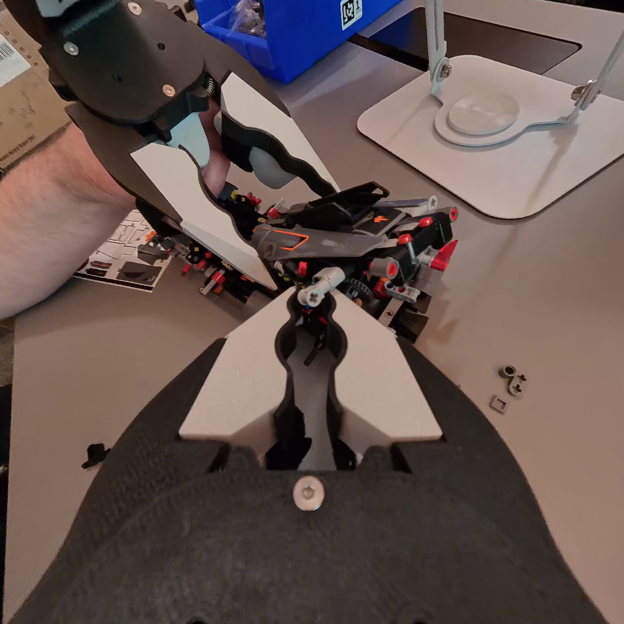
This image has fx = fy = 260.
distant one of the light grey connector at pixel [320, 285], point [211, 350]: light grey connector at pixel [320, 285]
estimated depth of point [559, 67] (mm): 275
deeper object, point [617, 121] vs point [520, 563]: point [617, 121]
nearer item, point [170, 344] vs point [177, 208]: point [177, 208]
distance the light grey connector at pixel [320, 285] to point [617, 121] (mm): 318
